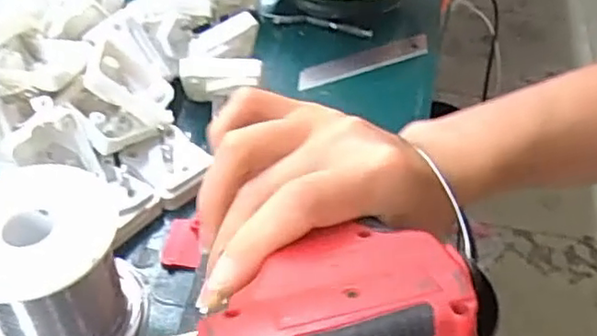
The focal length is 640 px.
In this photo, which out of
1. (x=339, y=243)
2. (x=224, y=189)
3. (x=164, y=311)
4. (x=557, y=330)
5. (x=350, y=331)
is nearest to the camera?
(x=350, y=331)

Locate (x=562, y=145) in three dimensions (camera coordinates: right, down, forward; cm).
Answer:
(14.1, -1.2, 34.4)

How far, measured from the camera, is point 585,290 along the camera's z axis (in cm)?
118.1

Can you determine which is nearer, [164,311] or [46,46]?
[164,311]

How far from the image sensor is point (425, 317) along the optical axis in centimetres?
18.4

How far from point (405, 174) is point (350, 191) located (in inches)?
1.07

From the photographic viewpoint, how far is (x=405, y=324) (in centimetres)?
18.2

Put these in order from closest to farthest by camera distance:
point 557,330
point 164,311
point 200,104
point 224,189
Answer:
point 224,189 < point 164,311 < point 200,104 < point 557,330

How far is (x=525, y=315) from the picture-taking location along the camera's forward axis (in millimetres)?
1132

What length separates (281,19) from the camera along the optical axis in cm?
45.7

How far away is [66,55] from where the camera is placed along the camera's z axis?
356 millimetres

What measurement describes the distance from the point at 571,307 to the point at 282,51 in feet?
3.069

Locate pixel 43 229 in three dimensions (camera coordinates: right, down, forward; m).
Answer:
(-0.102, 0.025, 0.256)

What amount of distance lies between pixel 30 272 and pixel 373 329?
0.132 m

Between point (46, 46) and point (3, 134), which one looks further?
point (46, 46)

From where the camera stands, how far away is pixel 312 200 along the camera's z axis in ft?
0.715

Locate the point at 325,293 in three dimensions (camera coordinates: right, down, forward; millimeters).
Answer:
(8, 38, 196)

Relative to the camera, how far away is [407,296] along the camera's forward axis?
190 mm

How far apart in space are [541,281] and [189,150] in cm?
99.6

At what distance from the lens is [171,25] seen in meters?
0.395

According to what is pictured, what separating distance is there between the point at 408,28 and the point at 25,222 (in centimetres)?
31.6

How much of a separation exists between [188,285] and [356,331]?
149mm

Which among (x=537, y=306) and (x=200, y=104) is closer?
(x=200, y=104)
